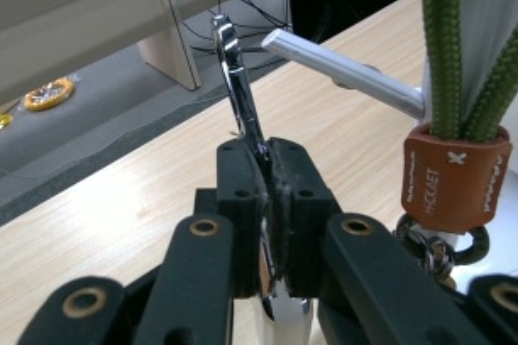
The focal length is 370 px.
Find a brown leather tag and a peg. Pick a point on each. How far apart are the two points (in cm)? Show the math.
Brown leather tag: at (456, 178), depth ≈ 10.0 cm
Peg: at (344, 71), depth ≈ 10.9 cm
Gap in the image plane ≈ 4.2 cm
Depth gap = 10.9 − 10.0 = 0.9 cm
Straight-line distance = √(gap in the image plane² + depth gap²) = √(4.2² + 0.9²) = 4.3 cm
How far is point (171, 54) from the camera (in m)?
1.744
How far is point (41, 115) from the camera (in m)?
1.896
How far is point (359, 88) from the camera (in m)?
0.111
